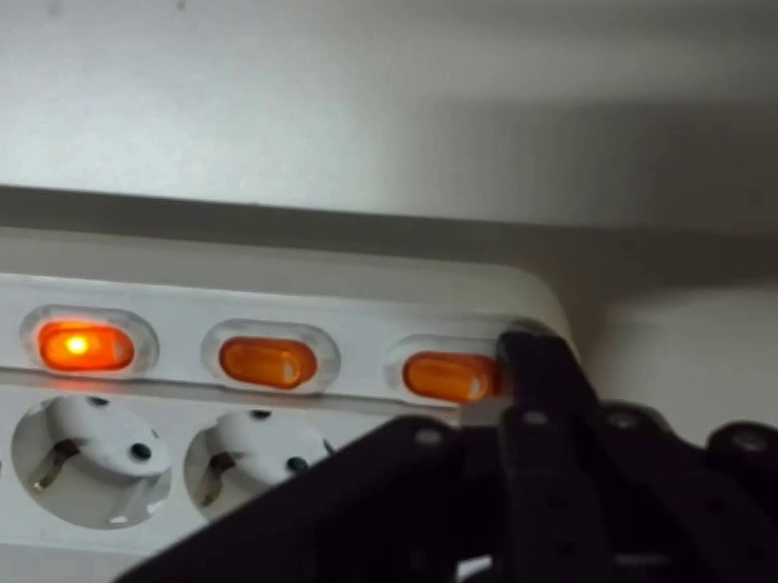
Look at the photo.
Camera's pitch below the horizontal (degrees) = 65
